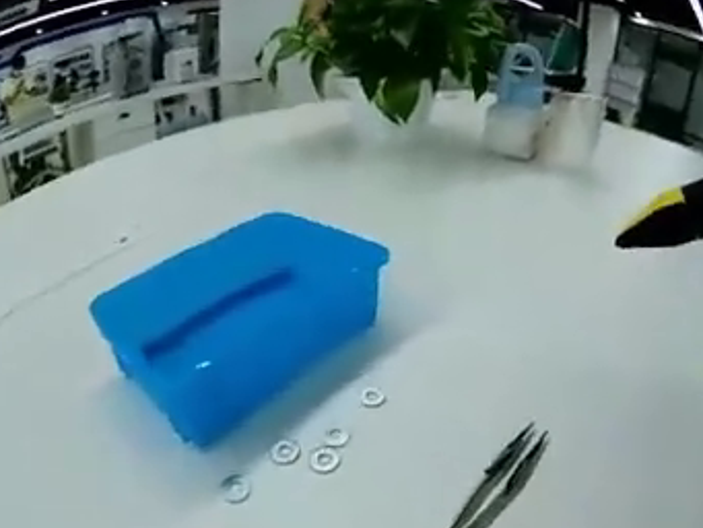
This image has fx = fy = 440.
camera to the surface at (658, 108) distance pls
Answer: Around 4.243 metres.
The surface at (209, 34) or the surface at (287, 252), which one's closer?
Answer: I'd say the surface at (287, 252).
Which has more distance from the camera: the surface at (567, 335) or the surface at (539, 277)?
Answer: My answer is the surface at (539, 277).
Distance of the surface at (454, 221) from the lens?
Answer: Roughly 0.464 metres from the viewpoint.
Please tell me the depth of the surface at (81, 520) as seen from the camera.
Answer: Estimated at 0.172 metres.
How far is the surface at (539, 277) located from the surface at (658, 108)?
Answer: roughly 5.683 metres
